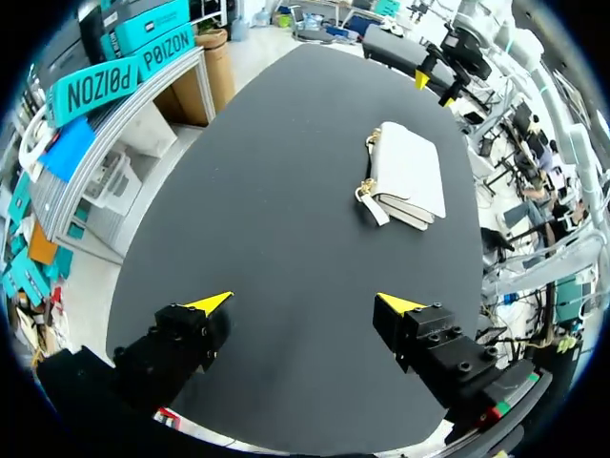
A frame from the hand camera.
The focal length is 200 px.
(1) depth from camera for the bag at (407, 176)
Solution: Close to 29.6 centimeters.
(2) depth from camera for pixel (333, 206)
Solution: Close to 32.3 centimeters.
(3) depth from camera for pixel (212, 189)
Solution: Close to 30.4 centimeters.
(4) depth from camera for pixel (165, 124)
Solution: Close to 90.0 centimeters.
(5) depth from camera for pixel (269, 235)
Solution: Close to 29.2 centimeters.
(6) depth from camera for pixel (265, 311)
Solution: Close to 25.3 centimeters.
